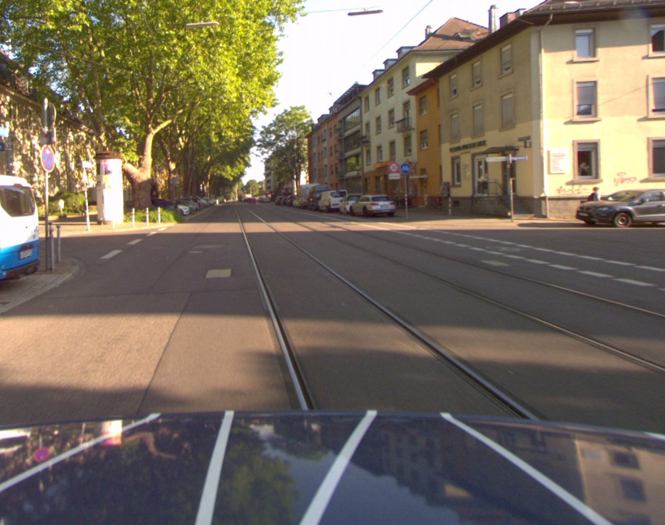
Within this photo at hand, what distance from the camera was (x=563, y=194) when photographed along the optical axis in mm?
23968

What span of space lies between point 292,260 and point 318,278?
231cm

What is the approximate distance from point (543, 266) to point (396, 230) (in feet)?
29.3

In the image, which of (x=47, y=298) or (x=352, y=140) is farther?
(x=352, y=140)

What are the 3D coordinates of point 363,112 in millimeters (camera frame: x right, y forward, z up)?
(3242, 50316, 17814)

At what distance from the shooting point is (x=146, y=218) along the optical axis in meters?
23.9

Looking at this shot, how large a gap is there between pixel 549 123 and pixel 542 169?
7.46 ft

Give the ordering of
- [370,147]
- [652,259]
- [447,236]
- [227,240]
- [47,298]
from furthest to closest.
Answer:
[370,147] → [447,236] → [227,240] → [652,259] → [47,298]

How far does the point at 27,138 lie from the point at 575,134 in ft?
123

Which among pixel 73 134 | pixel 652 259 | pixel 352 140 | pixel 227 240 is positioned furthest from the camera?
pixel 352 140

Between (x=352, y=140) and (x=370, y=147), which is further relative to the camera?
(x=352, y=140)

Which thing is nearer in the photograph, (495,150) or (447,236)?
(447,236)

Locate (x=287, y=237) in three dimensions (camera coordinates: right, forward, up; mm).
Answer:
(-1876, 16439, 971)

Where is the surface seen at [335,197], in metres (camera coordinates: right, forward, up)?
(-0.08, 38.16, 5.83)

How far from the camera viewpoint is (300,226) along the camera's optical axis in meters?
21.6

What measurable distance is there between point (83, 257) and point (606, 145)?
24508 mm

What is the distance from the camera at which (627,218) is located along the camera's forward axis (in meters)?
20.6

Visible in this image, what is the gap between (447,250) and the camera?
13.0 meters

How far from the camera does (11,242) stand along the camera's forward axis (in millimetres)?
6081

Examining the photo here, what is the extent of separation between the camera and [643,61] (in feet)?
76.7

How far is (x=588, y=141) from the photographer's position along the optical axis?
77.5 ft

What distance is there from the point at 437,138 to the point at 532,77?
1144 centimetres

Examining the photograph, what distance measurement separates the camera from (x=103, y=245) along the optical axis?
1346 centimetres
